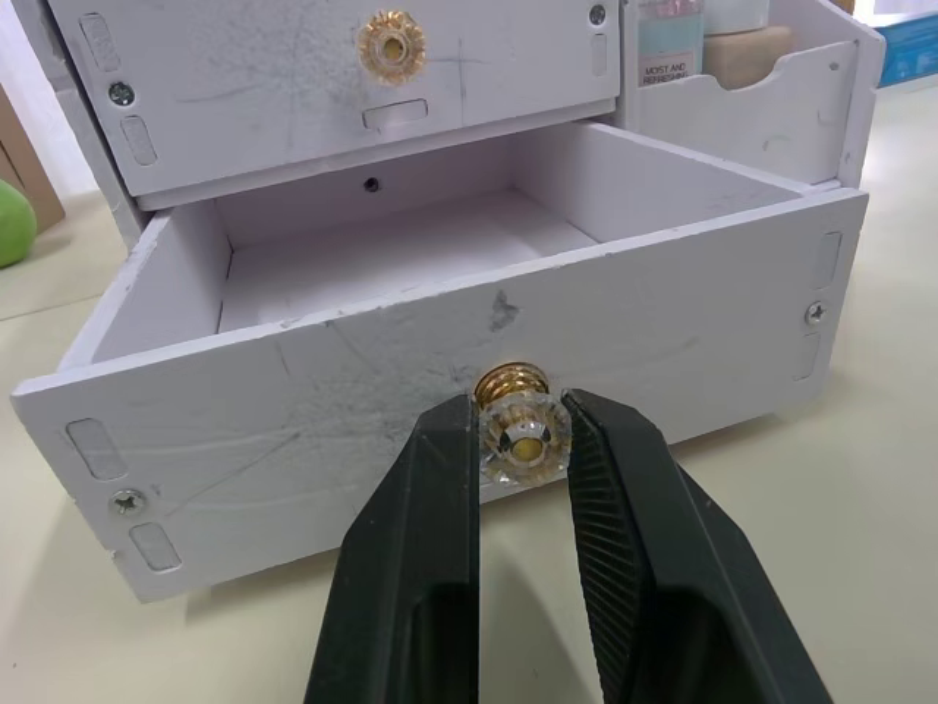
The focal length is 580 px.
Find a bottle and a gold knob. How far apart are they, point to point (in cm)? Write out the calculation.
Bottle: at (669, 22), depth: about 21.0 cm
Gold knob: at (392, 47), depth: about 15.9 cm
Gap in the image plane: about 10.2 cm
Depth gap = 21.0 - 15.9 = 5.1 cm
Distance = sqrt(gap in the image plane^2 + depth gap^2) = sqrt(10.2^2 + 5.1^2) = 11.4 cm
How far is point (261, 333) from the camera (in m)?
0.089
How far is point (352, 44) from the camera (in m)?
0.154
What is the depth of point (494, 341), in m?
0.098
